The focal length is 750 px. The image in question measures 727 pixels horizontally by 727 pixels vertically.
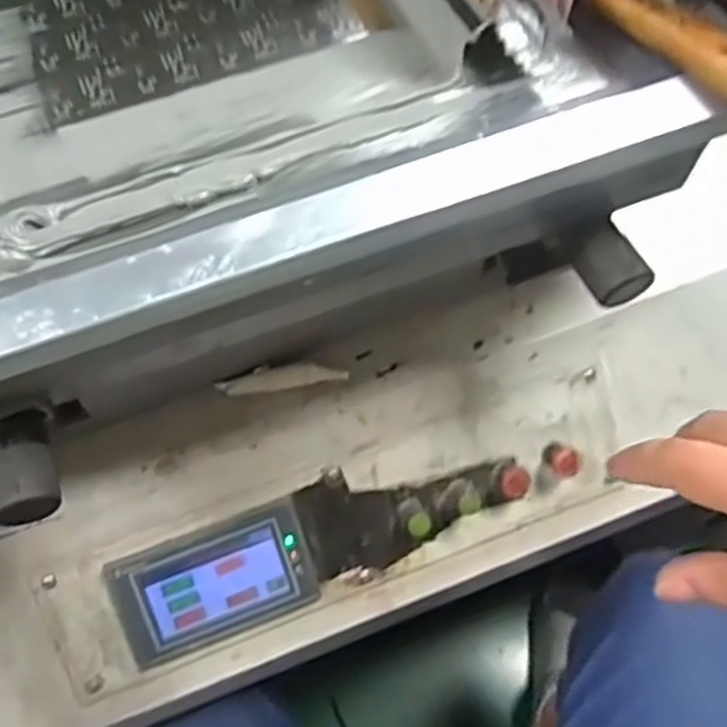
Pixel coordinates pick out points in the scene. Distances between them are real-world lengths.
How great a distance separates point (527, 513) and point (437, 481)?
81 mm

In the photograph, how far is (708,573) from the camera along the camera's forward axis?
338 millimetres

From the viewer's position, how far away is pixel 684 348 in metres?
0.619

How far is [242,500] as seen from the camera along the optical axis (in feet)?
1.768

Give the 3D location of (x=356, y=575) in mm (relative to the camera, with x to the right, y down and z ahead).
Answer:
(-12, 152, 587)

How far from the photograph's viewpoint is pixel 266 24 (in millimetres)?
422

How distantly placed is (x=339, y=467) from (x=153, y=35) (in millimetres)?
318

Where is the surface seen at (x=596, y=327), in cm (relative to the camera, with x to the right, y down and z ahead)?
(17.2, -3.4, 60.1)

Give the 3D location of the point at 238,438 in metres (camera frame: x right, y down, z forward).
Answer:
(-0.093, 0.048, 0.532)

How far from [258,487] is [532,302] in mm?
247

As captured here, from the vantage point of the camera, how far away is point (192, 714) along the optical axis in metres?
0.656

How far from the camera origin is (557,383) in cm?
59.3

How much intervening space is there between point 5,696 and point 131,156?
396 millimetres

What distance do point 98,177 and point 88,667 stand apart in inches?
14.15

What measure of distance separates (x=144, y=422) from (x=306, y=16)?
0.970ft

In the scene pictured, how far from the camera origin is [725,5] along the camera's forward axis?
0.412 m

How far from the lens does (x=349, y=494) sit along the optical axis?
0.563m

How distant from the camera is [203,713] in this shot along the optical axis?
65.7 cm
